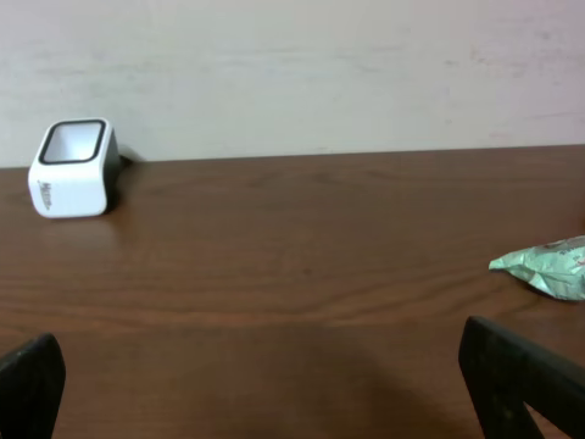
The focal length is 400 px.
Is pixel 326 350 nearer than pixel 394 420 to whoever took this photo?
No

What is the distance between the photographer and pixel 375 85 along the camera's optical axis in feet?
1.880

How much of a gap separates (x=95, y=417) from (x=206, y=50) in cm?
45.5

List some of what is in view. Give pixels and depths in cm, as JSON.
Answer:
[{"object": "green packet", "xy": [570, 265], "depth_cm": 33.7}]

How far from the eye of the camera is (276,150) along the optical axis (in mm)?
608

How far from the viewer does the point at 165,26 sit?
19.85 inches

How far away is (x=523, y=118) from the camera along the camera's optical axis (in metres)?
0.620

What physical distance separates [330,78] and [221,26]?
0.166 meters

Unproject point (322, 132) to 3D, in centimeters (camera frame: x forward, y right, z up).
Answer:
(60.0, 4.3, 13.1)

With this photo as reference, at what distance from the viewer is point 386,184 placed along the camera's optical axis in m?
0.536

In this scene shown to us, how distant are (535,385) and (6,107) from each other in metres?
0.679

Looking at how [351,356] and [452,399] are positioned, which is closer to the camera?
[452,399]

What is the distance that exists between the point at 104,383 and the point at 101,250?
171mm

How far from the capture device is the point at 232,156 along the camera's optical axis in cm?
60.6

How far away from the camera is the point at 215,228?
1.449 feet

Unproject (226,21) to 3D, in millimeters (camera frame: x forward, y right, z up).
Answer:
(510, -88, 260)

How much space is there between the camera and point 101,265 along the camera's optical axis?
38.1 cm

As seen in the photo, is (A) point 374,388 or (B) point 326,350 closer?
(A) point 374,388
